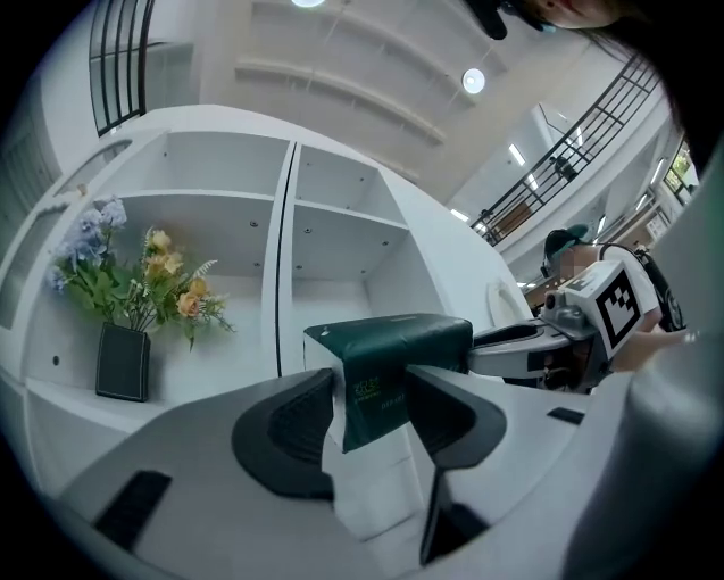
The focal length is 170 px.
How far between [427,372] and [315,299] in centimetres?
42.4

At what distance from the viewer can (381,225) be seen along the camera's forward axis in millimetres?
355

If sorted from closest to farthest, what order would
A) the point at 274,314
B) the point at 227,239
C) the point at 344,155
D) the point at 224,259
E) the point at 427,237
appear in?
the point at 274,314 < the point at 227,239 < the point at 224,259 < the point at 344,155 < the point at 427,237

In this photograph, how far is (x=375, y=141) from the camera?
10.989ft

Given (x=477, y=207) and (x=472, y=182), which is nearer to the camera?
(x=472, y=182)

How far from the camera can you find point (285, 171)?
0.996 ft

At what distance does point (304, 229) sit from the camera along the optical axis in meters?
0.319

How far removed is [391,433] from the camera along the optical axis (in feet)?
1.224

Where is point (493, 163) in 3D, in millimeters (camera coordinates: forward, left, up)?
(3191, -3459, 3332)

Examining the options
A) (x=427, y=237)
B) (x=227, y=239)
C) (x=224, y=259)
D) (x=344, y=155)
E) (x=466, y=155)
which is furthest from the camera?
(x=466, y=155)

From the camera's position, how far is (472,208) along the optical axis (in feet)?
14.413

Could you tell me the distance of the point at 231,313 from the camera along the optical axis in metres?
0.352

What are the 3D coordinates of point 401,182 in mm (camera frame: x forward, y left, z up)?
(1359, -353, 960)

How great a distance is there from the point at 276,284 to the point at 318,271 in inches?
10.60

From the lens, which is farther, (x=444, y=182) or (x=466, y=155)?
(x=444, y=182)

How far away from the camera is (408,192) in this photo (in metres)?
1.271

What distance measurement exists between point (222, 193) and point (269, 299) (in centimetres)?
21.0

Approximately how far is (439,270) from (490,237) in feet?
12.698

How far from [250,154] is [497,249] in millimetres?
4161

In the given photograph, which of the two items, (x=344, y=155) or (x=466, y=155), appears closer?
(x=344, y=155)

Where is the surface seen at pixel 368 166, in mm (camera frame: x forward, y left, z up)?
(501, -22, 414)

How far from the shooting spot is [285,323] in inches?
7.05

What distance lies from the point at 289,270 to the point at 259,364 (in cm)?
26.2
